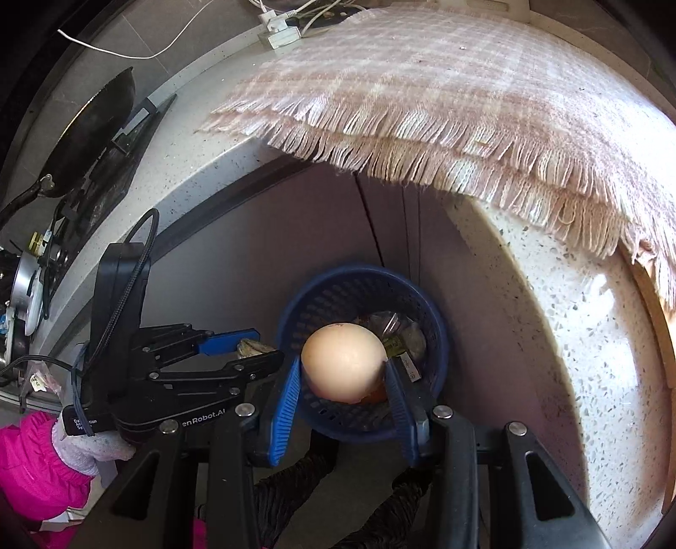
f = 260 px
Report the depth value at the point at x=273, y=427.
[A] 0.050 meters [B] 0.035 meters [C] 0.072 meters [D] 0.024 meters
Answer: C
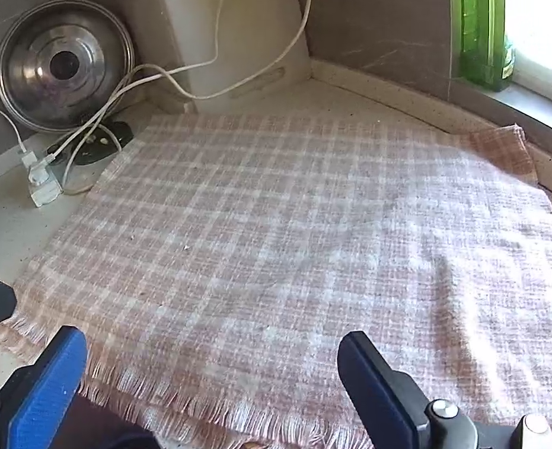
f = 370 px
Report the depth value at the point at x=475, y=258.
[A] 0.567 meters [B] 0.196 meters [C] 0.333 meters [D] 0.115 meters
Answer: C
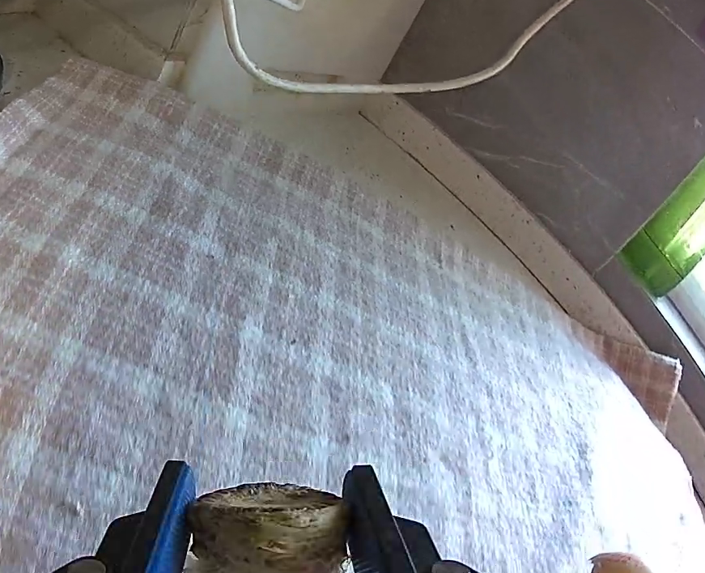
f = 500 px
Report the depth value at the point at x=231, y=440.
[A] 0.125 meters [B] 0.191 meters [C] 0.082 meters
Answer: B
